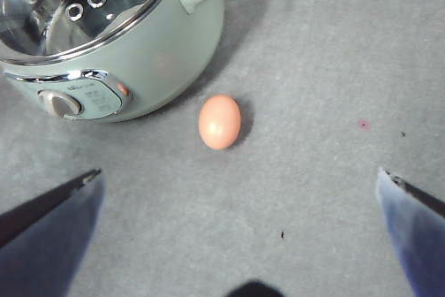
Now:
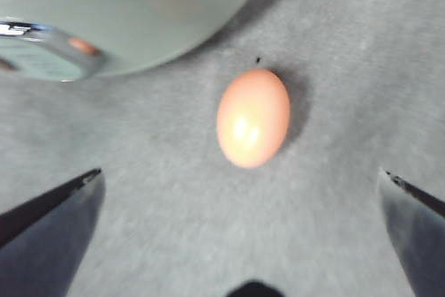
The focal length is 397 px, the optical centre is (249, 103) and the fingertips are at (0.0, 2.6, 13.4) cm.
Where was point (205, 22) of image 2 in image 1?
[184, 74]
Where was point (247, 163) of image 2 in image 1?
[218, 146]
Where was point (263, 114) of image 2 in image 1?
[225, 118]
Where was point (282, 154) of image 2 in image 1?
[240, 144]
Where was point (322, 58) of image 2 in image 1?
[256, 89]
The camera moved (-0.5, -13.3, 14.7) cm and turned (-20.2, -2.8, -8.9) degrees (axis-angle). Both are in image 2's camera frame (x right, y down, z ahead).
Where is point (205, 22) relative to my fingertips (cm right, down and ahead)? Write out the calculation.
In image 1: (184, 74)
Lens distortion: small
With the camera's turn undone = (184, 74) rotated by (20.2, 2.8, 8.9) degrees = (216, -85)
Disparity in y = -85 - 22 = -107 px
Pixels from centre = -85 - 103 = -188 px
Depth = (focal length * move down - pixels from centre * move ahead) / disparity = (397 * (-13.3) - (-188) * 14.7) / (-107) = (-5280.1 - (-2763.6)) / (-107) = -2516.5 / (-107) = 23.5 cm
Right of the camera = (x - centre x) * depth / focal length = (205 - 249) * 23.5 / 397 = -2.6 cm
Down from the camera = (y - centre y) * depth / focal length = (22 - 103) * 23.5 / 397 = -4.8 cm
From the fingertips = (right, down, depth) - fingertips = (-2.6, -4.8, 23.5) - (0.0, 2.6, 13.4) = (-2.6, -7.4, 10.1) cm
Would closing now pinch that exact spot? no
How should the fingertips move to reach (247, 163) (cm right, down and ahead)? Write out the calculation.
In image 1: (218, 146)
Lens distortion: small
With the camera's turn undone = (218, 146) rotated by (20.2, 2.8, 8.9) degrees = (242, 1)
Disparity in y = 1 - 163 = -162 px
Pixels from centre = 1 - 103 = -102 px
Depth = (focal length * move down - pixels from centre * move ahead) / disparity = (397 * (-13.3) - (-102) * 14.7) / (-162) = (-5280.1 - (-1499.4)) / (-162) = -3780.7 / (-162) = 23.3 cm
Right of the camera = (x - centre x) * depth / focal length = (247 - 249) * 23.3 / 397 = -0.1 cm
Down from the camera = (y - centre y) * depth / focal length = (163 - 103) * 23.3 / 397 = 3.5 cm
From the fingertips = (right, down, depth) - fingertips = (-0.1, 3.5, 23.3) - (0.0, 2.6, 13.4) = (-0.1, 0.9, 9.9) cm
Would closing now pinch that exact spot? no
